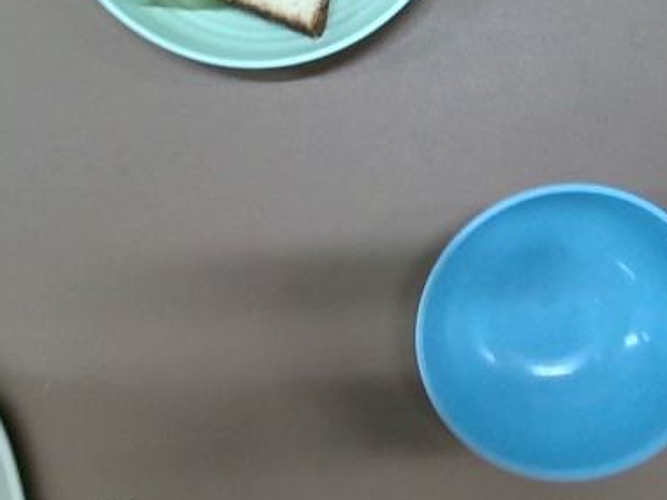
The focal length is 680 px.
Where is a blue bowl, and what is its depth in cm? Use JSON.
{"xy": [569, 328], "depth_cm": 34.0}
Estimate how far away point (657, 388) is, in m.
0.319
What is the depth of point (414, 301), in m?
0.355
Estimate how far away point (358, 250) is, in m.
0.351
